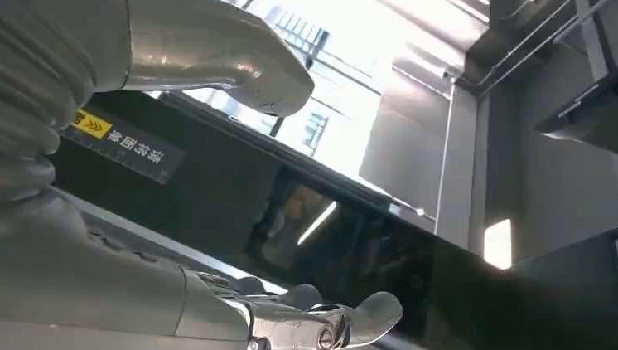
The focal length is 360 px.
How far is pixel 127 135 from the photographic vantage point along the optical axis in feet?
1.309

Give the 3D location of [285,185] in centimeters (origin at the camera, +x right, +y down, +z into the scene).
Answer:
(-2.9, 1.3, 43.4)

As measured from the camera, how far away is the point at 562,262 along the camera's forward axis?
0.422 meters

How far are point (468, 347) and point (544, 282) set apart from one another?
4.82 inches

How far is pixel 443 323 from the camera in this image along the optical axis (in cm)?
42.2

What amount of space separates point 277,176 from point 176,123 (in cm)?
13.6

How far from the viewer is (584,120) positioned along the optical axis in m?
0.922

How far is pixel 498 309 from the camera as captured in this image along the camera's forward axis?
455 mm

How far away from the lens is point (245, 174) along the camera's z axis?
42.4cm

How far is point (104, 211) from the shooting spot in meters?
0.362

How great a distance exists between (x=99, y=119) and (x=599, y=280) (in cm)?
56.7

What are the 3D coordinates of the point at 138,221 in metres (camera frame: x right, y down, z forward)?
(-0.175, 0.047, 0.365)

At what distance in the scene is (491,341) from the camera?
432 millimetres

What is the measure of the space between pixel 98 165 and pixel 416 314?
391 millimetres

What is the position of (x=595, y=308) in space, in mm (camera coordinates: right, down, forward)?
(294, 138, 365)

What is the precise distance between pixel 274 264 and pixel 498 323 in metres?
0.294

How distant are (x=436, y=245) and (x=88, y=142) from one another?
0.434m

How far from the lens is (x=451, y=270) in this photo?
0.458 m
